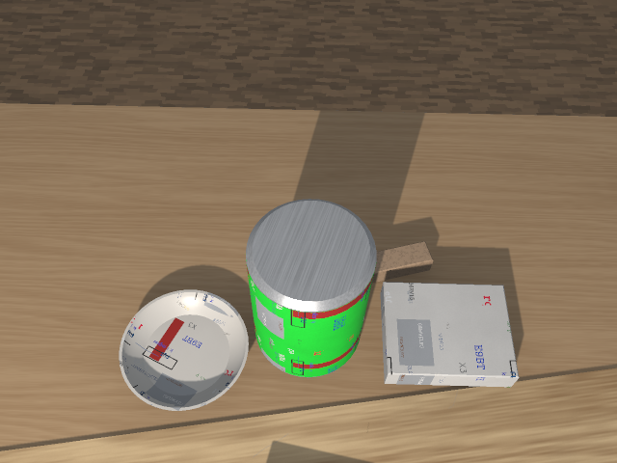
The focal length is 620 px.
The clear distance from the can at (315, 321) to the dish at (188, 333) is 6 millimeters.
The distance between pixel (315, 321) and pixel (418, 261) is 138 millimeters.
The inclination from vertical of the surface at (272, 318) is 0°.
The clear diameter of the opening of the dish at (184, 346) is 82 millimeters.
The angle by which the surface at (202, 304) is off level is 42°.
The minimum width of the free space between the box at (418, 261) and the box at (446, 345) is 11 millimeters.
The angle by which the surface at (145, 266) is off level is 0°.
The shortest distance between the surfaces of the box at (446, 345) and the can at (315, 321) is 15 millimeters.
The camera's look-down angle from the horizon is 57°.
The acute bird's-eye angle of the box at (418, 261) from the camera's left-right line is 14°.
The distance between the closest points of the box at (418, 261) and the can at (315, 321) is 19 millimeters.
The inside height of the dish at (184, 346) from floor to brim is 12 millimeters.
